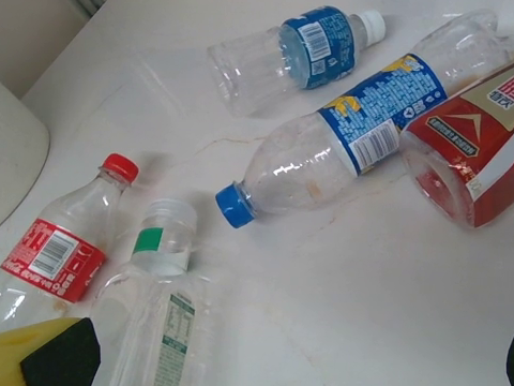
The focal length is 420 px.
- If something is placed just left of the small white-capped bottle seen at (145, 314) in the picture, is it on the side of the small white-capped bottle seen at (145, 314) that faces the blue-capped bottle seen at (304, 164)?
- No.
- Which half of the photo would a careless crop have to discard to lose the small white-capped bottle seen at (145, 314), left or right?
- Left.
